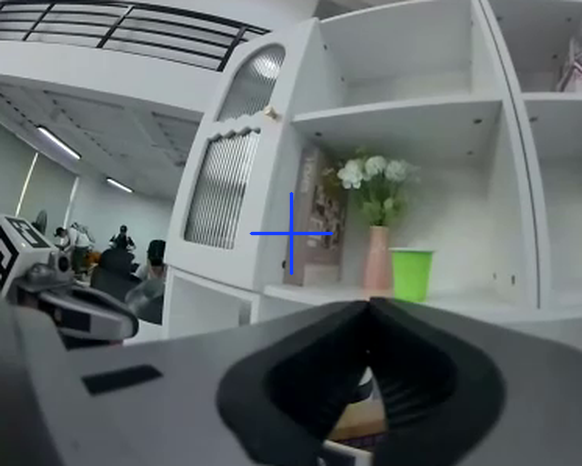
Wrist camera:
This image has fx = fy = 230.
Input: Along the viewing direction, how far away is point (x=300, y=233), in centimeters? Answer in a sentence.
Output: The camera sees point (x=300, y=233) at a depth of 45.3 cm.
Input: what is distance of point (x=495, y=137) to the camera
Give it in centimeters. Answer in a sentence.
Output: The picture puts point (x=495, y=137) at a depth of 27.8 cm.
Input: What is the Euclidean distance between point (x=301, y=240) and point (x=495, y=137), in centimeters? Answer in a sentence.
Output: Going straight from point (x=301, y=240) to point (x=495, y=137) covers 40.4 cm.
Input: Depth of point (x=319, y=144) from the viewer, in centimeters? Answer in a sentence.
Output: The camera depth at point (x=319, y=144) is 50.2 cm.
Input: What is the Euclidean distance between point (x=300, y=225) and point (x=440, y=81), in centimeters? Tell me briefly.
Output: Straight-line distance, point (x=300, y=225) to point (x=440, y=81): 56.4 cm.
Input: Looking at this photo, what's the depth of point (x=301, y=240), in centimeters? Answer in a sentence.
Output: Point (x=301, y=240) lies at roughly 44.9 cm from the camera.
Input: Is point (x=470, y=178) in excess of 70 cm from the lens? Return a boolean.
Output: false
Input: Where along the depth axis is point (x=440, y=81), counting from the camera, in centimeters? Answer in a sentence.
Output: The distance from the camera to point (x=440, y=81) is 47.8 cm.
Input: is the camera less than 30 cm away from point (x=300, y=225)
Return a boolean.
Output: false
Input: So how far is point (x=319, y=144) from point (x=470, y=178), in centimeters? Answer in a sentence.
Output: Taking depth into account, point (x=319, y=144) and point (x=470, y=178) are 36.9 cm apart.
